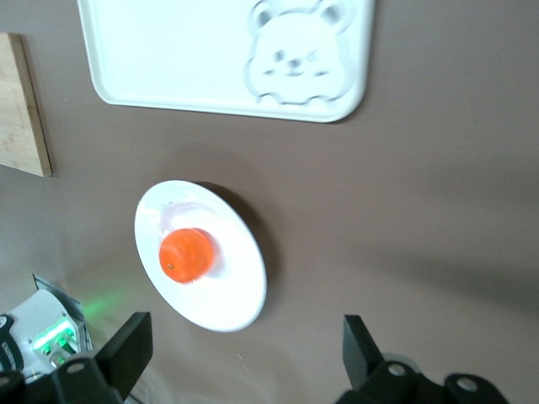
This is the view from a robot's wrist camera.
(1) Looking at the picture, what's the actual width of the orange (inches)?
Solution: Probably around 3 inches.
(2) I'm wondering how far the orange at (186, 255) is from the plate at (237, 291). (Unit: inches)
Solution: Around 3 inches, point to point.
